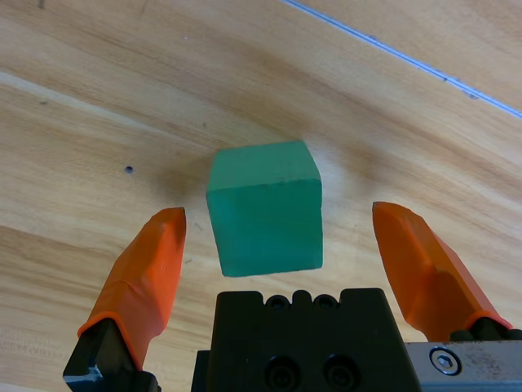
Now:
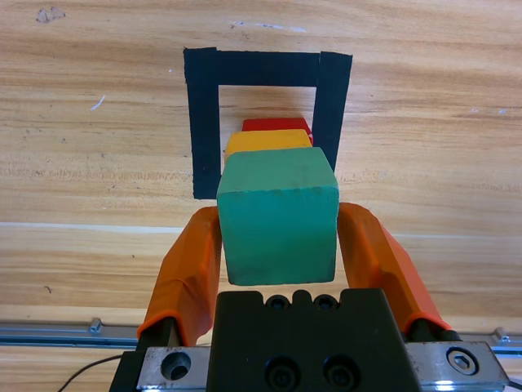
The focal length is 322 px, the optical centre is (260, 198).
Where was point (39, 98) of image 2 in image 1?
hidden
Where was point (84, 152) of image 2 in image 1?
hidden
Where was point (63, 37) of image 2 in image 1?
hidden
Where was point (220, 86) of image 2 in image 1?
hidden
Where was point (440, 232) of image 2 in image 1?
out of view
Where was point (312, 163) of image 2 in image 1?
moved
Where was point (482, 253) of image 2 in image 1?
out of view
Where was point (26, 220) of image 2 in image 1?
out of view
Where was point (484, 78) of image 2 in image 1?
out of view
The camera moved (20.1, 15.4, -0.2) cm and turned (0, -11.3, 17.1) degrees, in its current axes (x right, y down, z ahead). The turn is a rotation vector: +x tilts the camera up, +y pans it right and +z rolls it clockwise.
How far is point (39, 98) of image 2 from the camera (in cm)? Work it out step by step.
Match in image 1: hidden, so can't triangulate
Depth by eye ≈ 20.7 cm
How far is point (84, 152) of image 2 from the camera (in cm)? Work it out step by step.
Match in image 1: hidden, so can't triangulate
Depth by eye ≈ 22.4 cm
